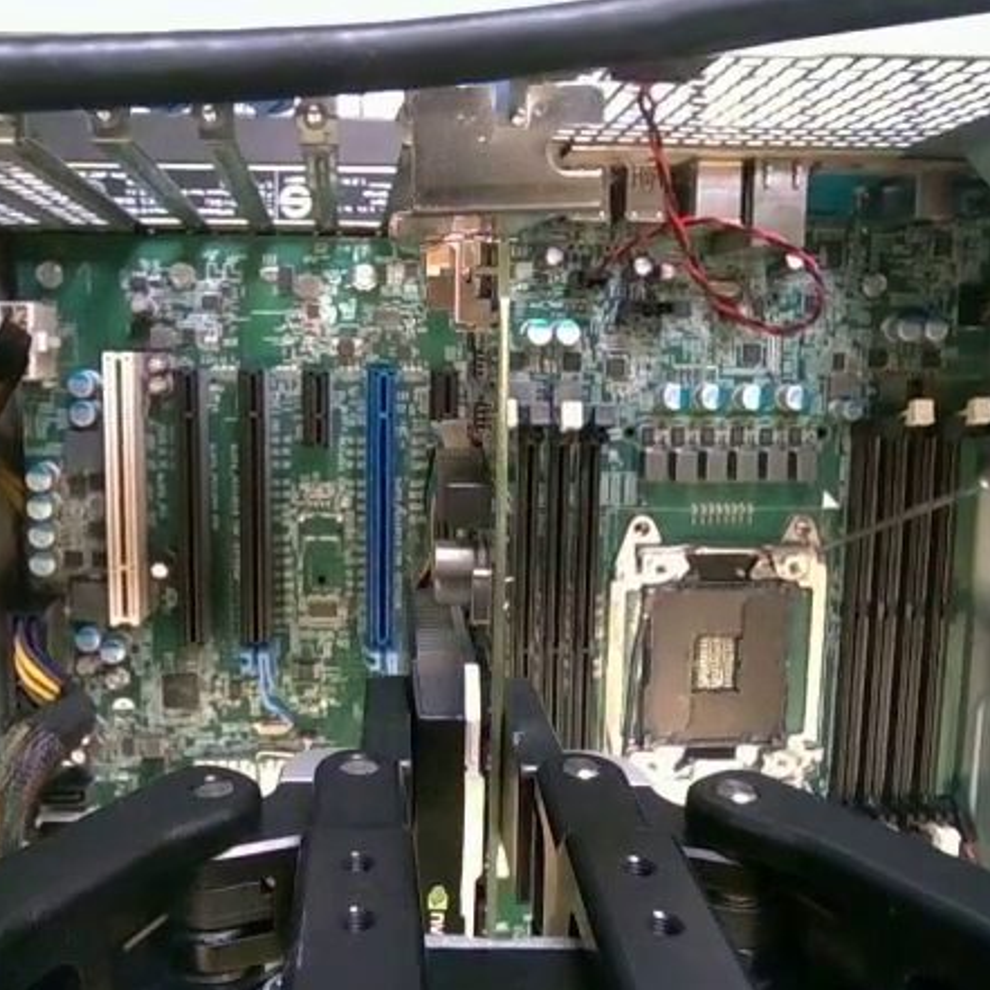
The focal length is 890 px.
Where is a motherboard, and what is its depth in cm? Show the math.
Pixel: (266, 472)
Endpoints: (30, 489), (957, 486)
Size in pixels = √((957 − 30)² + (489 − 486)²) = 927 px
Actual size ≈ 31.1 cm
Depth = focal length × actual size / size in pixels = 890 × 31.1 / 927 = 29.9 cm
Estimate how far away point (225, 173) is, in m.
0.21
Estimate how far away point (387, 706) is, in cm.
13.8
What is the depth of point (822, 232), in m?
0.29
